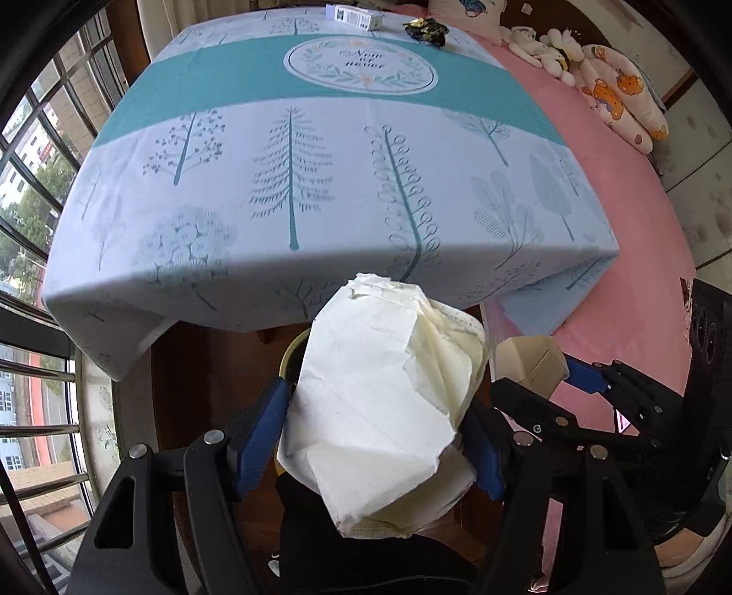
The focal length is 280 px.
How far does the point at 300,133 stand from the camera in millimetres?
207

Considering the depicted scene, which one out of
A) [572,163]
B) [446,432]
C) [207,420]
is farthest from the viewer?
[207,420]

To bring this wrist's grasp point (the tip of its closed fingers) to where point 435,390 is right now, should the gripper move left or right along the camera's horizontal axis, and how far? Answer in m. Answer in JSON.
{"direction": "right", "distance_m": 0.022}

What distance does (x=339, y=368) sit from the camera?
9.8 cm

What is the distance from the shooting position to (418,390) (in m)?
0.083

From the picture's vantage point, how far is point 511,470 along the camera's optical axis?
0.065 m

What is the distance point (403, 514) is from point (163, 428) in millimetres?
859

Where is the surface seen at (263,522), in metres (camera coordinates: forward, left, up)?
(0.650, 0.316, -0.664)

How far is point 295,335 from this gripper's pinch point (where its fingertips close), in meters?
0.716

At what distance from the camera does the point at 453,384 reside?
0.088 m

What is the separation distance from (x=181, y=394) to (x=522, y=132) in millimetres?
1009

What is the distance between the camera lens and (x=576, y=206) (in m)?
0.252

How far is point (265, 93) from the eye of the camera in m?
0.218

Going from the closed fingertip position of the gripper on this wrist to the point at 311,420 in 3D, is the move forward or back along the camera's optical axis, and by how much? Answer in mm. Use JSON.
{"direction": "back", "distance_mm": 34}

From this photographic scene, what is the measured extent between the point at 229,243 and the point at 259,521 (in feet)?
2.919

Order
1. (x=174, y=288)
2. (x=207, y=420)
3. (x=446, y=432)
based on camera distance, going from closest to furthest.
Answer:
(x=446, y=432) → (x=174, y=288) → (x=207, y=420)

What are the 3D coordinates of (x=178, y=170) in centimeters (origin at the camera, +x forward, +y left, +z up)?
(18.0, 15.9, 11.9)

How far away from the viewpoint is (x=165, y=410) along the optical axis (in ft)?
2.135

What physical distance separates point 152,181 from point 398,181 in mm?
214

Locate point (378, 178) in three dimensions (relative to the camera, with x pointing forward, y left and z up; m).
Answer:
(0.205, -0.011, 0.103)

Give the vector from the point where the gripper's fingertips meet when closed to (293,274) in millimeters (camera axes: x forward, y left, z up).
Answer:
(62, 50, 59)

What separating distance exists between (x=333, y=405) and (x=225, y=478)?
4.5cm

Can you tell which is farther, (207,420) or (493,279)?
(207,420)

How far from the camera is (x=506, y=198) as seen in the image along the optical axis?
22.6 cm

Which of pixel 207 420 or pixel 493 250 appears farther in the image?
pixel 207 420

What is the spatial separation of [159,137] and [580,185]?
50.6 cm

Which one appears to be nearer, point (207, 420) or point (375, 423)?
point (375, 423)
